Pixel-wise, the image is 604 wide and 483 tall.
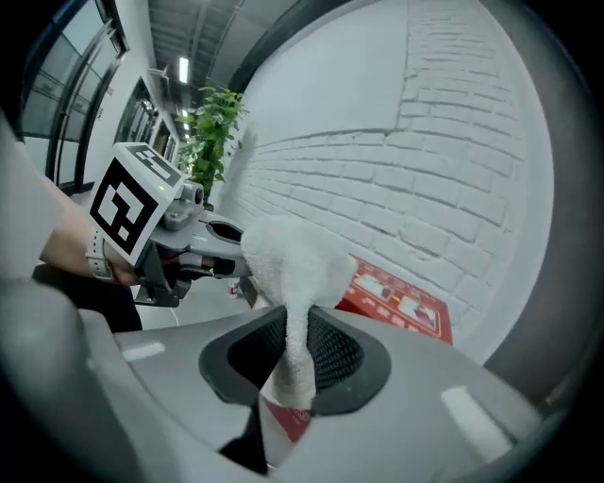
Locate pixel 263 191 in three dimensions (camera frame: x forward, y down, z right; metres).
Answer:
(0.867, -0.297, -0.231)

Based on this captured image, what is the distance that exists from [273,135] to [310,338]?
111.5 cm

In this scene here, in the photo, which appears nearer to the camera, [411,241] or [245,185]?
[411,241]

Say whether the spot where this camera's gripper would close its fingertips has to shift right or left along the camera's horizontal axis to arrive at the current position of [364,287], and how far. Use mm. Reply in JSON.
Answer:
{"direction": "right", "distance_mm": 110}

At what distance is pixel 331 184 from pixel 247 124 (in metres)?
1.556

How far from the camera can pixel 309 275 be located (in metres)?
0.105

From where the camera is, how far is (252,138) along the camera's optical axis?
1.143 metres

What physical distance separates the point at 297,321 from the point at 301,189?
589mm

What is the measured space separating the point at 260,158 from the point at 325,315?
1.133m

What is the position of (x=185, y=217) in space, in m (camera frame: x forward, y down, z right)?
(0.111, -0.019, -0.107)

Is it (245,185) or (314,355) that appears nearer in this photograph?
(314,355)

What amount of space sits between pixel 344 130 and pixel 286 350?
0.641 meters

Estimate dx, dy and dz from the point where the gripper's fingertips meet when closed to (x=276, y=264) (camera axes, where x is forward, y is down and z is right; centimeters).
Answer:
(0.3, -3.2, -1.2)

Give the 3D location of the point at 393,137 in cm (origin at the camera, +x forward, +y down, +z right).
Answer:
(33.6, -30.7, 28.4)

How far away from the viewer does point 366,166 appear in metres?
0.403

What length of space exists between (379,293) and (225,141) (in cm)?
162.4

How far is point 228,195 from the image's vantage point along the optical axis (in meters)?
1.458

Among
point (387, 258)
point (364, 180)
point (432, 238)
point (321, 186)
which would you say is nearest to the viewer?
point (432, 238)

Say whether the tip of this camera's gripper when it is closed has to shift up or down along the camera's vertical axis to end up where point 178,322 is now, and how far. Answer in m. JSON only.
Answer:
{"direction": "down", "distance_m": 0.369}

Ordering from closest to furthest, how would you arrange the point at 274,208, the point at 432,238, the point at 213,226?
the point at 213,226
the point at 432,238
the point at 274,208

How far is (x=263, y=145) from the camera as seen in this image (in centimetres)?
94.2

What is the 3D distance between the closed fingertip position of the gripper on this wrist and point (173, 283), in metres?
0.127

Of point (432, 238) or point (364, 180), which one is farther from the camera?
point (364, 180)

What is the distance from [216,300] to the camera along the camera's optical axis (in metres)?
0.741

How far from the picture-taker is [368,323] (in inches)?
2.75

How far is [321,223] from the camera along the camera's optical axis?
0.525m

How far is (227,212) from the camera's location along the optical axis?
1412 mm
